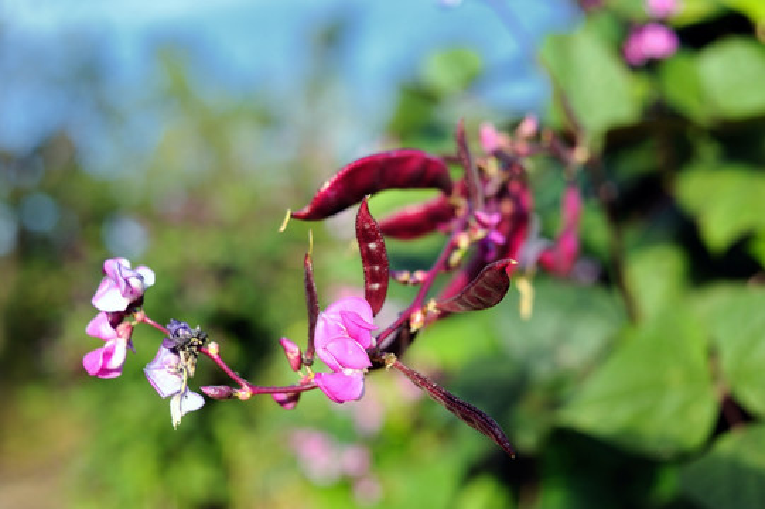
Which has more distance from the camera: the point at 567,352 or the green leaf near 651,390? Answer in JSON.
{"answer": "point at 567,352"}
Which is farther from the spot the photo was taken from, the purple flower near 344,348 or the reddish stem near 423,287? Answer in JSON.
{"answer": "reddish stem"}
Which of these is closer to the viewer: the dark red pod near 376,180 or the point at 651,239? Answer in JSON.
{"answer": "dark red pod near 376,180"}
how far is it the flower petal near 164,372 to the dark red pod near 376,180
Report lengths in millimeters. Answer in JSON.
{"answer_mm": 132}
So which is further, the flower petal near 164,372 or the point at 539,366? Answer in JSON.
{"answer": "point at 539,366"}
